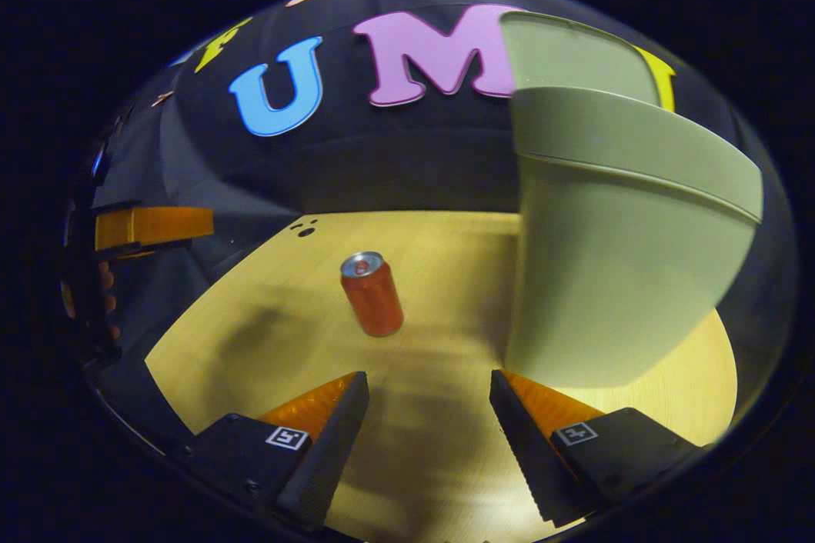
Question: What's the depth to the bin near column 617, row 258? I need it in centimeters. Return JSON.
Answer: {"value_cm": 10.4}

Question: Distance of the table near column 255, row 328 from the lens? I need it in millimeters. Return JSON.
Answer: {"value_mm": 356}

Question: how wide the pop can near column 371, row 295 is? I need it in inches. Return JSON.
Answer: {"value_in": 2.3}

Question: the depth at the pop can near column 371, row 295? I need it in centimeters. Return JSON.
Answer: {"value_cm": 28.0}

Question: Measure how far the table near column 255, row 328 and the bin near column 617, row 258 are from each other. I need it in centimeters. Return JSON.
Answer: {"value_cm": 49.6}

